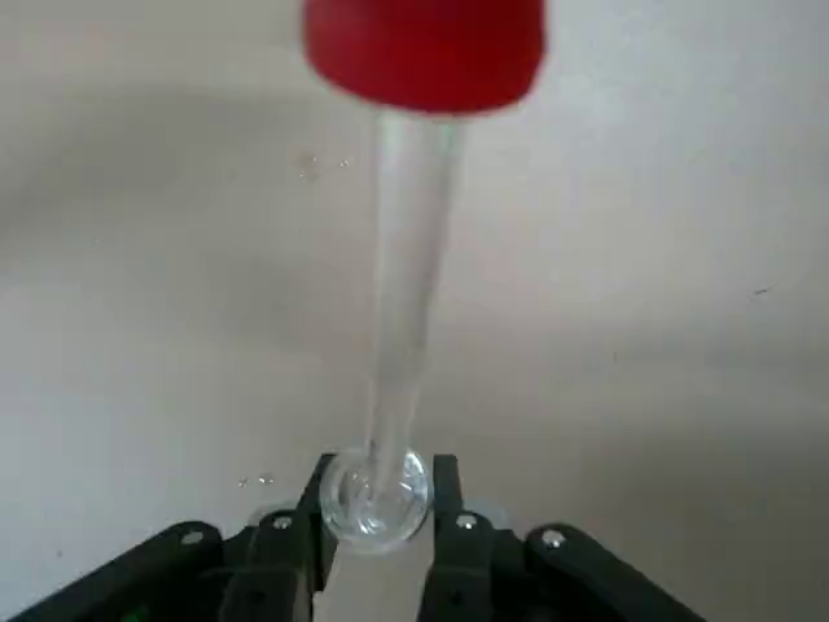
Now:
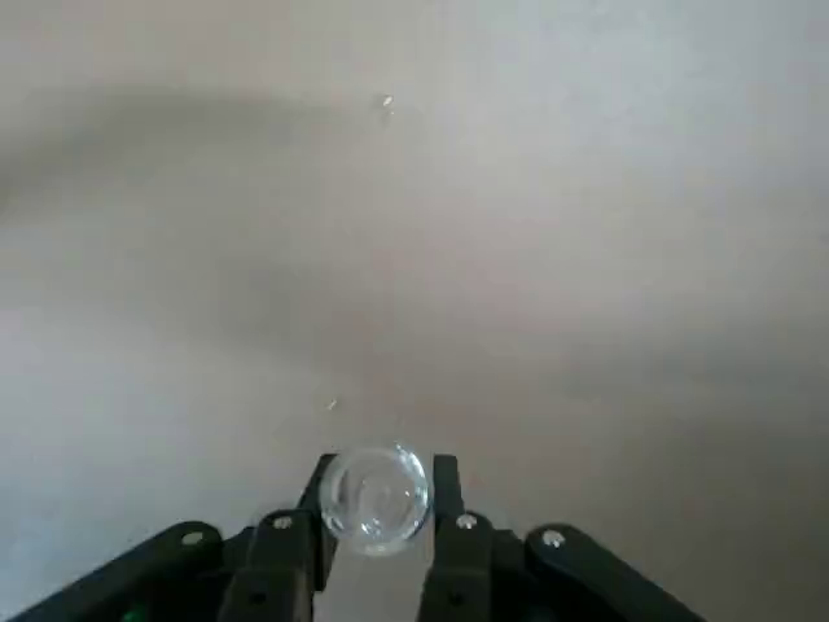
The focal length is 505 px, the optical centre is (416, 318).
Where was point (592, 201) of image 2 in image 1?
[526, 259]
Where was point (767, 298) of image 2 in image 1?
[704, 355]
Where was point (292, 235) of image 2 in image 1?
[219, 304]
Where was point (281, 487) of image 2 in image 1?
hidden
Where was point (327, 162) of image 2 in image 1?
[254, 226]
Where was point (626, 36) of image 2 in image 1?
[558, 88]
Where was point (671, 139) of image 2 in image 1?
[606, 192]
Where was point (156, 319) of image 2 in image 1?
[79, 396]
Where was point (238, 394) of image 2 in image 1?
[166, 473]
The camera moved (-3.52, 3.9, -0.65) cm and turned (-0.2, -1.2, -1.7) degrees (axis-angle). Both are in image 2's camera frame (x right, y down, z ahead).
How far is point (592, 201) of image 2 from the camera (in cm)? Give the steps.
In image 1: (526, 259)
Lens distortion: small
Without the rotation = (526, 259) rotated by (0.2, 1.2, 1.7) degrees = (539, 260)
Shift in y = 260 - 201 = 59 px
Pixels from centre = 260 - 318 = -58 px
Depth = (focal length * move down - pixels from centre * move ahead) / shift = (505 * 3.9 - (-58) * (-0.65)) / 59 = (1969.5 - 37.7) / 59 = 1931.8 / 59 = 32.7 cm
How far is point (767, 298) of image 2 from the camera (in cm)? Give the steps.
In image 1: (704, 355)
Lens distortion: small
Without the rotation = (704, 355) rotated by (0.2, 1.2, 1.7) degrees = (717, 362)
Shift in y = 362 - 298 = 64 px
Pixels from centre = 362 - 318 = 44 px
Depth = (focal length * move down - pixels from centre * move ahead) / shift = (505 * 3.9 - 44 * (-0.65)) / 64 = (1969.5 - (-28.6)) / 64 = 1998.1 / 64 = 31.2 cm
